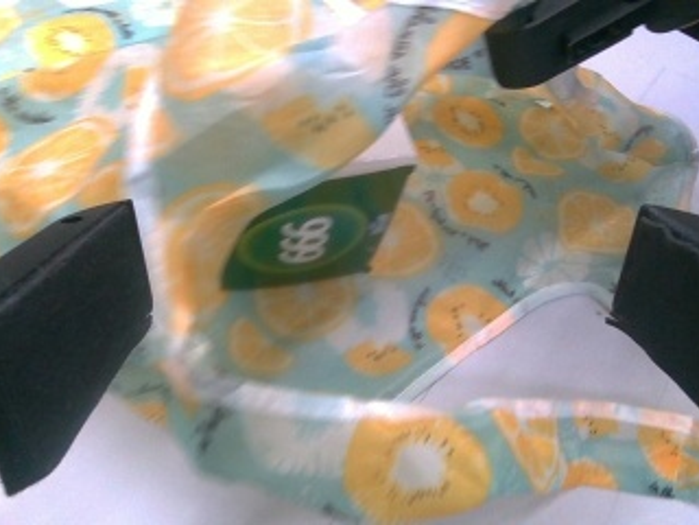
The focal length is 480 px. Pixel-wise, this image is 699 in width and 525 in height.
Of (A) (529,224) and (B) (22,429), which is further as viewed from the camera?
(A) (529,224)

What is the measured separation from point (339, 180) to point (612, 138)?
0.212 m

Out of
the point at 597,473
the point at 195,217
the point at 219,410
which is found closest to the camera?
the point at 195,217

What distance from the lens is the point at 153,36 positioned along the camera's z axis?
295 millimetres

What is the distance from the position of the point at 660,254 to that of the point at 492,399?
0.523ft

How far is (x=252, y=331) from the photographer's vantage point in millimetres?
218

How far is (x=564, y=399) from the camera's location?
22.6cm

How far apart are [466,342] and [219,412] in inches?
5.08

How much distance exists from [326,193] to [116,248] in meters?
0.106

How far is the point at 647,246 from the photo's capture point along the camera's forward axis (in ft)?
0.255

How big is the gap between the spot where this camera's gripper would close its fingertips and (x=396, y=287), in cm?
13.3

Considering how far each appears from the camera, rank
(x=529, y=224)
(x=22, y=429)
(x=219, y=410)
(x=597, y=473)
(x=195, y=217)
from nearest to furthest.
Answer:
(x=22, y=429) < (x=195, y=217) < (x=219, y=410) < (x=597, y=473) < (x=529, y=224)

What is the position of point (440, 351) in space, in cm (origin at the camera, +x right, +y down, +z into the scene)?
(4.3, 4.2, 22.7)

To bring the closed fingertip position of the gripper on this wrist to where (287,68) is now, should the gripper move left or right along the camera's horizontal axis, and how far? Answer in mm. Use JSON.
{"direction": "left", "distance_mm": 21}

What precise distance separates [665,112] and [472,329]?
24.7cm

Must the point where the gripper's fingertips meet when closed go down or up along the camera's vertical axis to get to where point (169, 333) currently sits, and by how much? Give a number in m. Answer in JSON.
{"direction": "down", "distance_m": 0.023}

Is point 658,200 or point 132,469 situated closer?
point 132,469

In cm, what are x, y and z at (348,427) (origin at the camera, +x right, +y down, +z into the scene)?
(0.0, 5.2, 14.9)

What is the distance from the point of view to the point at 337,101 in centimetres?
12.9

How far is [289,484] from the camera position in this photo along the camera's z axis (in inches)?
5.84

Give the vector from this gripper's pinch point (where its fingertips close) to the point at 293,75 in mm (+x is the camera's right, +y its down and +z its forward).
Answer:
(-19, -45, 17)

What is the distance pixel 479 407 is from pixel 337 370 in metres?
0.067

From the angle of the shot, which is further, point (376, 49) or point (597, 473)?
point (597, 473)

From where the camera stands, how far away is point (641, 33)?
0.389 m

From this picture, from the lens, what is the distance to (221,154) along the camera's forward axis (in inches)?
5.14

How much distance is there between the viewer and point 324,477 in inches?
5.84

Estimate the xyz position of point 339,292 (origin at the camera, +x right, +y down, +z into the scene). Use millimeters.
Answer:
(-5, 15, 234)
